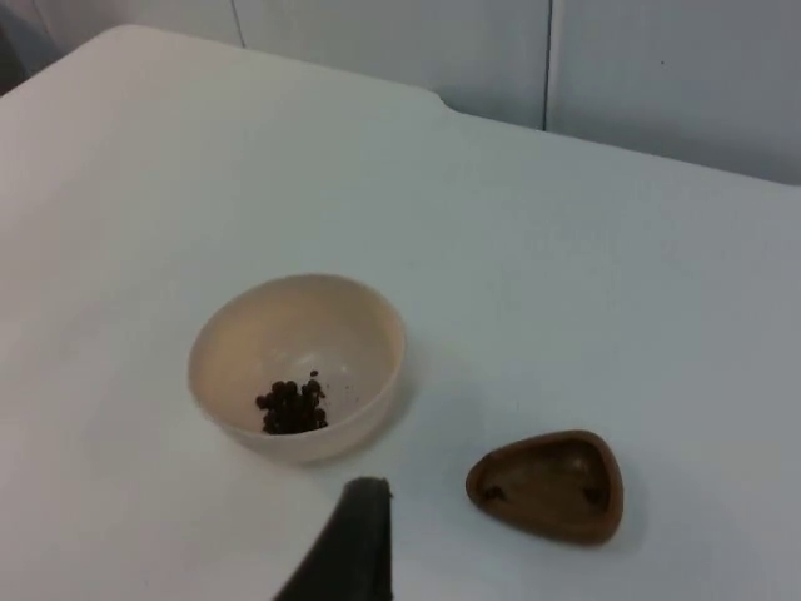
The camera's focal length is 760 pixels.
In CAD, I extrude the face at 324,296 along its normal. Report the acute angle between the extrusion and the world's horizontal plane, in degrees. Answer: 14
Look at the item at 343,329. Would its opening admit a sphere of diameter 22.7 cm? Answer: No.
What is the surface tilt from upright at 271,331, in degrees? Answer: 20
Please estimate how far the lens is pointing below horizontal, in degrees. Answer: 45
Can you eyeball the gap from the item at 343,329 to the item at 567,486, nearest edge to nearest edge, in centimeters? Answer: 6.0
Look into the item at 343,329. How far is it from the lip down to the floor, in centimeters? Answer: 6.5
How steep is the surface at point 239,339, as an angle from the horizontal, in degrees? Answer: 72
